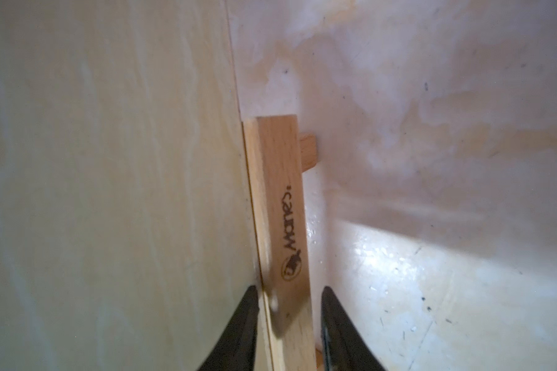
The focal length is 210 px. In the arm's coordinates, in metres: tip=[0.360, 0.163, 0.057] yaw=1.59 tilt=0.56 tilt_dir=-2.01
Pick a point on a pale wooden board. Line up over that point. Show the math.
Pale wooden board: pixel (271, 133)
Going straight down, the gripper lands at: (285, 300)
Offset right in the picture: about -0.002 m
Offset up in the picture: about 0.070 m
Picture right, in the arm's axes = (cos(yaw), sin(yaw)) = (cos(1.59), sin(1.59)) = (-0.019, 1.000)
Picture up, in the arm's axes = (-sin(yaw), cos(yaw)) = (-1.000, -0.019)
Move = offset right * picture right + offset up * picture up = -0.002 * (-0.019, 1.000) + 0.070 * (-1.000, -0.019) = (-0.070, -0.003) m
Goal = tip + move = (0.360, 0.163) + (-0.070, -0.003) = (0.290, 0.160) m
Length of the move = sqrt((-0.070)^2 + (-0.003)^2) = 0.070 m
Lined up already (within 0.02 m)? 0.070 >= 0.02, so no
